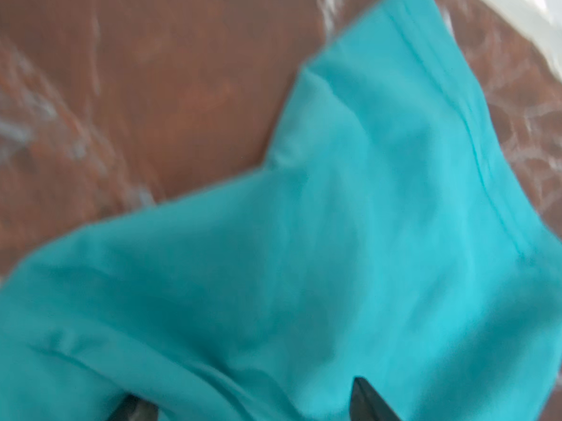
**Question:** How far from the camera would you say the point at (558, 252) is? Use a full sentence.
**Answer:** The point at (558, 252) is at a depth of 15.9 centimeters.

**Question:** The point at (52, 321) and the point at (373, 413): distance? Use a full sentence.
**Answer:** Between the point at (52, 321) and the point at (373, 413), the distance is 8.8 centimeters.

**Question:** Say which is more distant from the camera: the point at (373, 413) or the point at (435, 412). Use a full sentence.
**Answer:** Depth comparison of the point at (373, 413) and the point at (435, 412): the farther is the point at (435, 412).

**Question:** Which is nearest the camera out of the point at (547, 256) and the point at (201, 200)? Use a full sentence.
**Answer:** Comparing how far the point at (547, 256) and the point at (201, 200) are from the camera, the nearer is the point at (201, 200).

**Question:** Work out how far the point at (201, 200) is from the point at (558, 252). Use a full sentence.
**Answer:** The Euclidean distance from the point at (201, 200) to the point at (558, 252) measures 16.4 centimeters.

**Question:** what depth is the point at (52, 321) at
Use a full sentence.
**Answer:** The scene depth at the point at (52, 321) is 8.4 centimeters.

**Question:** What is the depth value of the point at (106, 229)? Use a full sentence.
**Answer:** The distance between the lens and the point at (106, 229) is 8.9 centimeters.

